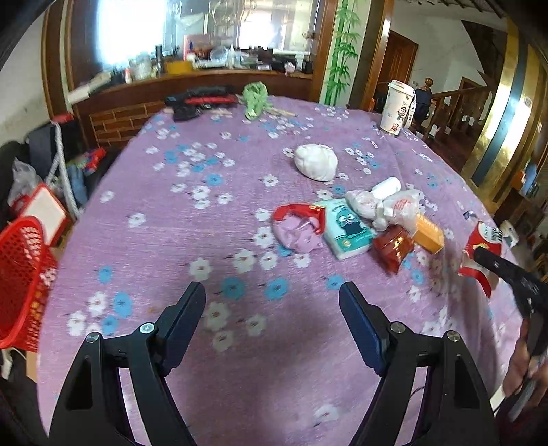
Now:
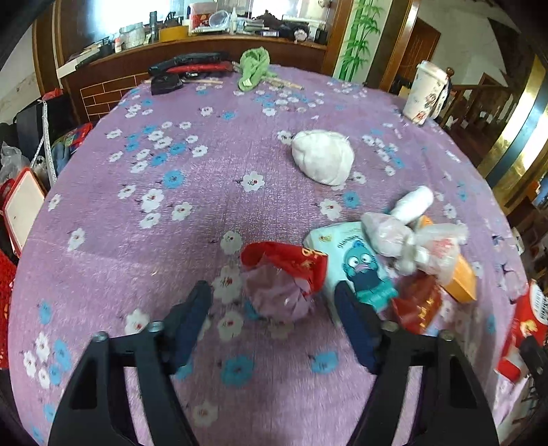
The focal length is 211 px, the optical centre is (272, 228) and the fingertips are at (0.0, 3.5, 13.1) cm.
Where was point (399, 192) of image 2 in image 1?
[375, 184]
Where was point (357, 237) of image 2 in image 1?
[343, 205]
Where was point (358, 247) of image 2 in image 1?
[345, 211]
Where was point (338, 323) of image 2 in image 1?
[340, 257]
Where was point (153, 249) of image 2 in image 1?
[208, 221]
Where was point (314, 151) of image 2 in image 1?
[310, 157]
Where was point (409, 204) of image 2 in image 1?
[380, 188]
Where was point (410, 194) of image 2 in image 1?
[382, 182]
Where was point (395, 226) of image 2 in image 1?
[367, 196]
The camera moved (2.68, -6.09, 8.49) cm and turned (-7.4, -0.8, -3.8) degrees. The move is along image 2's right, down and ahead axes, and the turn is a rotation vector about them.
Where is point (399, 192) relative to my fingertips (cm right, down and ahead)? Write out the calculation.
Same point in image 1: (375, 184)
Lens distortion: large, but it mostly cancels out here
Corrected for the turn = (375, 184) rotated by (7.4, 0.8, 3.8) degrees = (386, 162)
Parallax in y = 162 − 192 = -30 px
Pixels from centre = 162 − 228 = -66 px
Depth = (focal length × move down − pixels from centre × move ahead) / parallax = (211 × (-6.09) − (-66) × 8.49) / (-30) = (-1284.99 − (-560.34)) / (-30) = -724.65 / (-30) = 24.2 cm
Right of the camera ≈ 16.8 cm
Down from the camera ≈ -4.8 cm
Offset = (right, down, depth) − fingertips = (16.8, -4.8, 24.2) − (0.0, 3.5, 13.1) = (16.8, -8.3, 11.1) cm
If I closed now, would that point be between the fingertips? no
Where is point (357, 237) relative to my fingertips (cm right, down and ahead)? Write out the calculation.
Same point in image 1: (343, 205)
Lens distortion: small
Corrected for the turn = (343, 205) rotated by (7.4, 0.8, 3.8) degrees = (350, 182)
Parallax in y = 182 − 237 = -55 px
Pixels from centre = 182 − 228 = -46 px
Depth = (focal length × move down − pixels from centre × move ahead) / parallax = (211 × (-6.09) − (-46) × 8.49) / (-55) = (-1284.99 − (-390.54)) / (-55) = -894.45 / (-55) = 16.3 cm
Right of the camera ≈ 6.9 cm
Down from the camera ≈ 0.7 cm
Offset = (right, down, depth) − fingertips = (6.9, 0.7, 16.3) − (0.0, 3.5, 13.1) = (6.9, -2.8, 3.2) cm
If I closed now, would that point be between the fingertips? no
